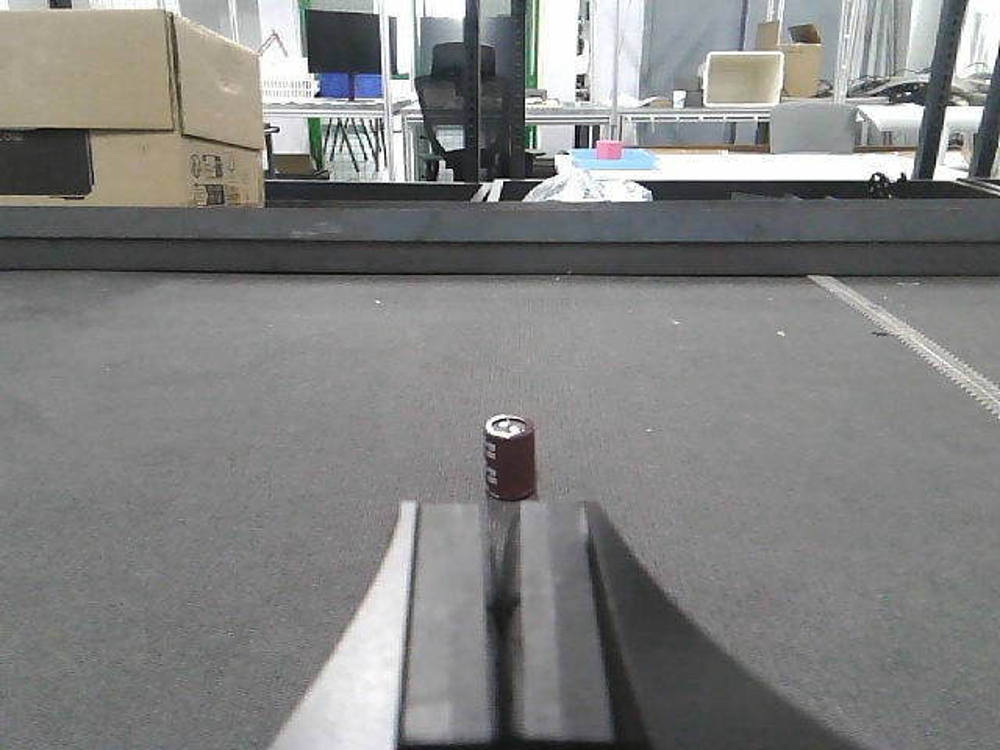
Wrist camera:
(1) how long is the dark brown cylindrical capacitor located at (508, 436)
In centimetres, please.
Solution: about 4.9 cm
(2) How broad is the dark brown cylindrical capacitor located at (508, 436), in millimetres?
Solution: about 28 mm
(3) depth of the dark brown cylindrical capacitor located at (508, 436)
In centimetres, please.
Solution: about 43.6 cm
